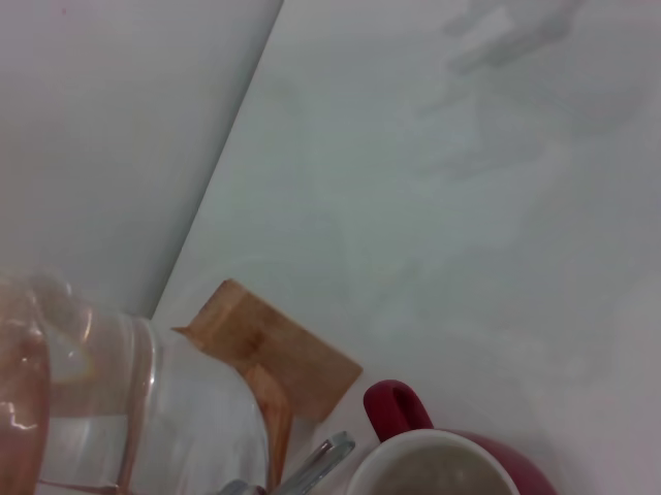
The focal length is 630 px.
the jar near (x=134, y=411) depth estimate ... 225 mm.
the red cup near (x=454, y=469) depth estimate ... 268 mm.
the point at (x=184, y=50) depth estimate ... 468 mm.
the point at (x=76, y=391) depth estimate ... 215 mm.
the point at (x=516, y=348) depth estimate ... 342 mm.
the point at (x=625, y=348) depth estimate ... 318 mm.
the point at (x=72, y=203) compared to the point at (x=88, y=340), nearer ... The point at (x=88, y=340).
